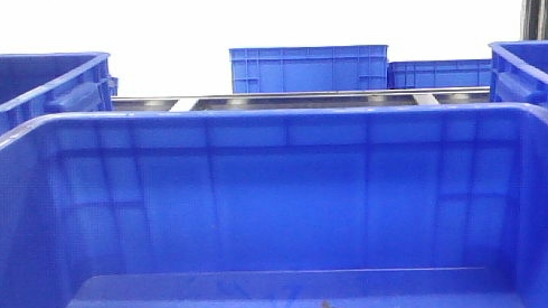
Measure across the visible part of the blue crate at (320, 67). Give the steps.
Actual size ≈ 41.8 cm
Edges: (232, 71), (386, 67)
Size in the image = sqrt((386 - 232)^2 + (71 - 67)^2) = 154 px
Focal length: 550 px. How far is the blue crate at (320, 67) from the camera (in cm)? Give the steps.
Distance = focal length * actual size / size in the image = 550 * 41.8 / 154 = 149.3 cm
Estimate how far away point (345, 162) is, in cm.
48.6
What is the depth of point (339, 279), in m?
0.520
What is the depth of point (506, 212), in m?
0.499
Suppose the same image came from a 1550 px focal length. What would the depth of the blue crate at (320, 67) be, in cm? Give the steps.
Distance = focal length * actual size / size in the image = 1550 * 41.8 / 154 = 420.7 cm
